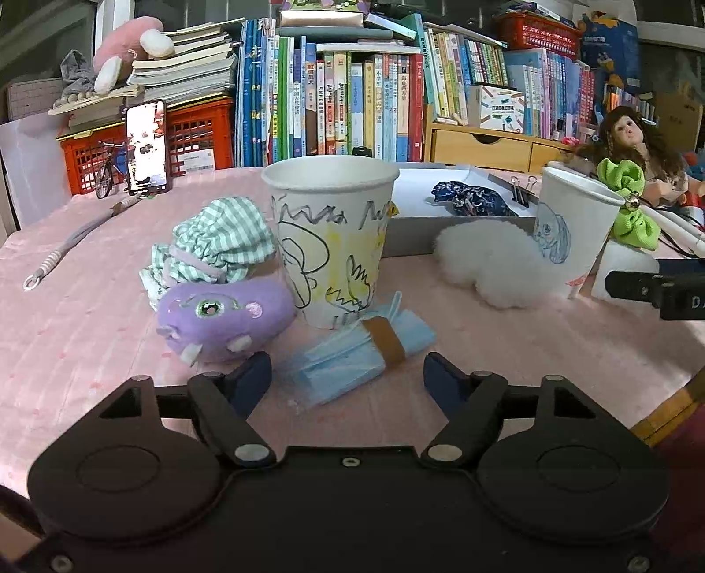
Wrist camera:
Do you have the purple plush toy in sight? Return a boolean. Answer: True
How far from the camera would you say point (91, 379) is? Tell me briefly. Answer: Approximately 13.9 cm.
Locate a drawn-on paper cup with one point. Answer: (331, 238)
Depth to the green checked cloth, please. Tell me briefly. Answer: Its depth is about 18.6 cm.
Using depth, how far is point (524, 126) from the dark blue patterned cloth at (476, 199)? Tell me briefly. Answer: Roughly 45.1 cm.
